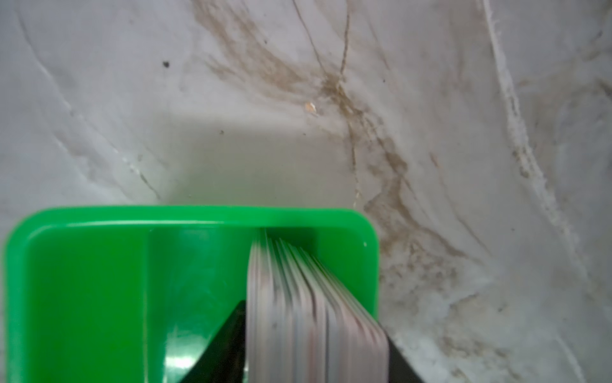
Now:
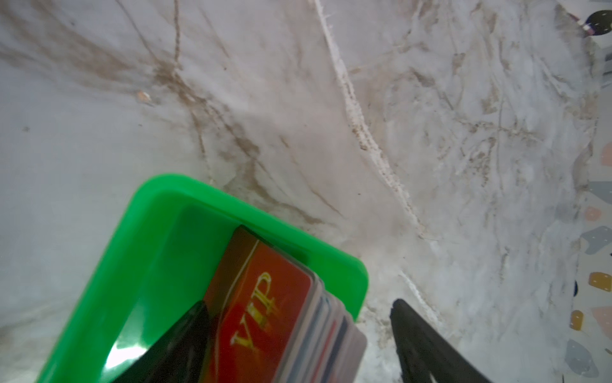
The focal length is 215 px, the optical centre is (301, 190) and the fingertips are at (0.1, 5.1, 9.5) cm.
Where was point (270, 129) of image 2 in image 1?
[421, 145]
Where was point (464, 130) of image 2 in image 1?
out of view
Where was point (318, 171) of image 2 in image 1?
[467, 196]
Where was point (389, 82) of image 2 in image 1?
[566, 97]
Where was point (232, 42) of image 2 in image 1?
[393, 54]
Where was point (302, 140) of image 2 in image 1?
[453, 160]
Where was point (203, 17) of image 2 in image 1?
[369, 29]
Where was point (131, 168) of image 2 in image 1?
[292, 175]
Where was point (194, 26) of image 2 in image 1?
[361, 38]
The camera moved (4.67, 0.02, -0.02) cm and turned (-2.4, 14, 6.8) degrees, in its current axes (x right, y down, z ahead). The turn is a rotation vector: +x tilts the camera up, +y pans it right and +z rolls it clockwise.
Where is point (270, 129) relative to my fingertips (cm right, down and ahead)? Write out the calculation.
Match in image 1: (421, 145)
Lens distortion: small
Corrected for the turn = (421, 145) rotated by (2.4, -14, -6.8) degrees = (354, 130)
Parallax in x = 354 - 270 = 84 px
Pixels from centre = 354 - 301 = 53 px
Depth = (focal length × move right - pixels from centre × move ahead) / parallax = (215 × 4.67 - 53 × (-0.02)) / 84 = (1004.05 - (-1.06)) / 84 = 1005.11 / 84 = 12.0 cm
Right of the camera ≈ -1.7 cm
Down from the camera ≈ -3.2 cm
Offset = (right, down, depth) - fingertips = (-1.7, -3.2, 12.0) - (0.1, 5.1, 9.5) = (-1.8, -8.3, 2.5) cm
Between the fingers? no
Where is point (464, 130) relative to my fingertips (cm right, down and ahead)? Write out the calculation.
Match in image 1: out of view, so can't triangulate
Depth ≈ 18.0 cm
Right of the camera ≈ 13.7 cm
Down from the camera ≈ -4.7 cm
Offset = (right, down, depth) - fingertips = (13.7, -4.7, 18.0) - (0.1, 5.1, 9.5) = (13.6, -9.8, 8.5) cm
Between the fingers? no
